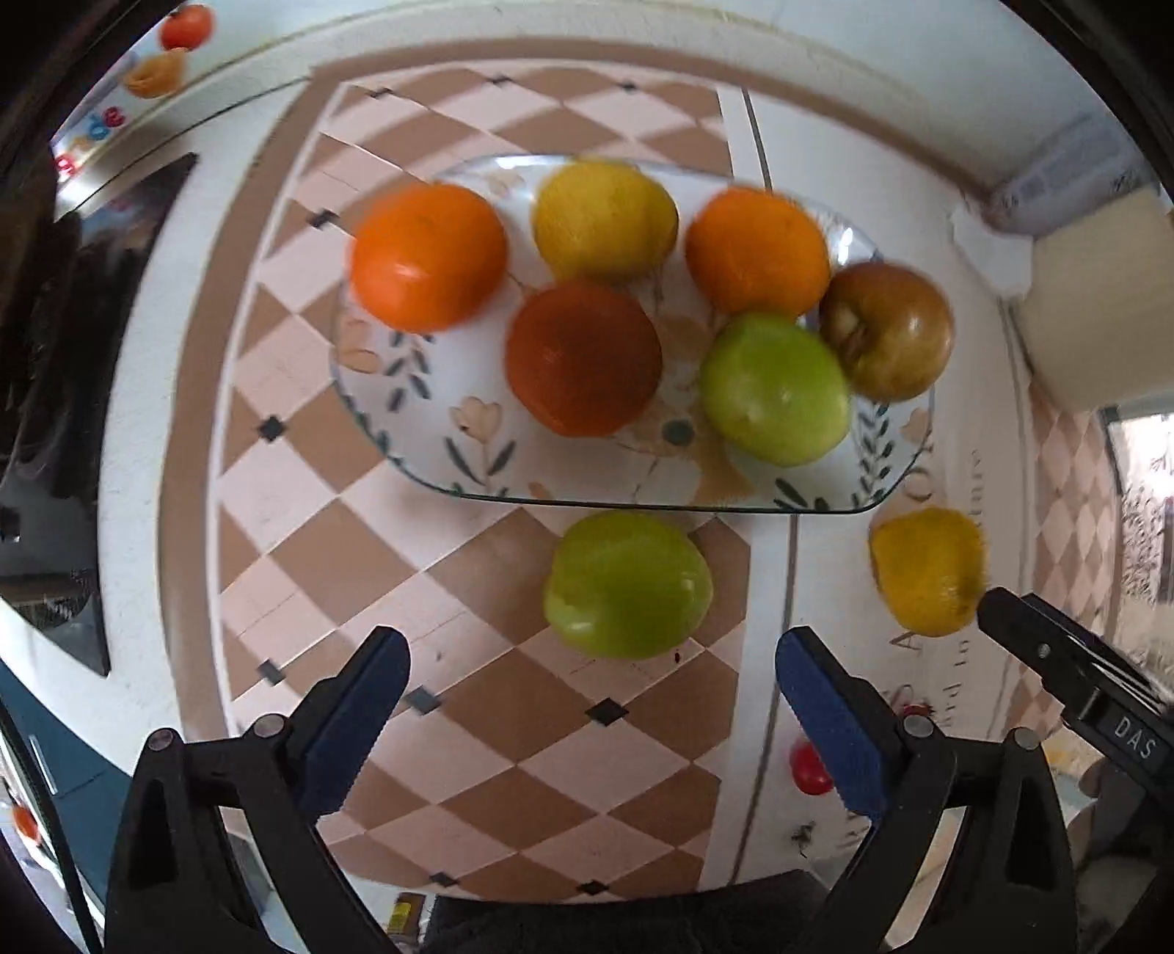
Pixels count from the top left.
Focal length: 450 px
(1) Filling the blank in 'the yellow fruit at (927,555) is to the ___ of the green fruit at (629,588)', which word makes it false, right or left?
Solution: Left
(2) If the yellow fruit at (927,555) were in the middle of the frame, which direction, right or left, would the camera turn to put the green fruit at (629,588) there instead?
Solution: Left
